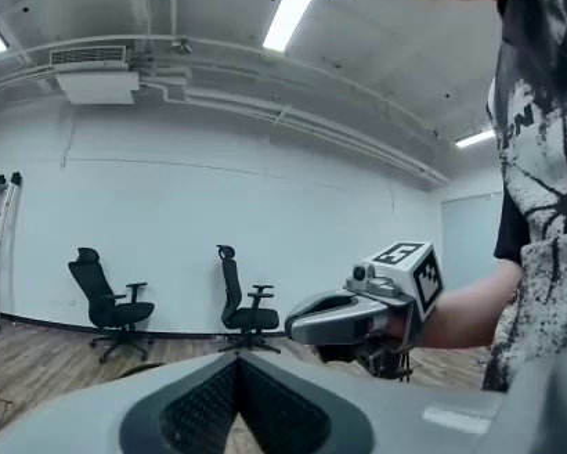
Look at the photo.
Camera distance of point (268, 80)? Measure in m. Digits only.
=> 2.390
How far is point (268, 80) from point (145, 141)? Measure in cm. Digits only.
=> 167.4
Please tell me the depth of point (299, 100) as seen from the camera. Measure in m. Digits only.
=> 2.748
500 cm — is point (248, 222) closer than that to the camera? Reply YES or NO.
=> YES.
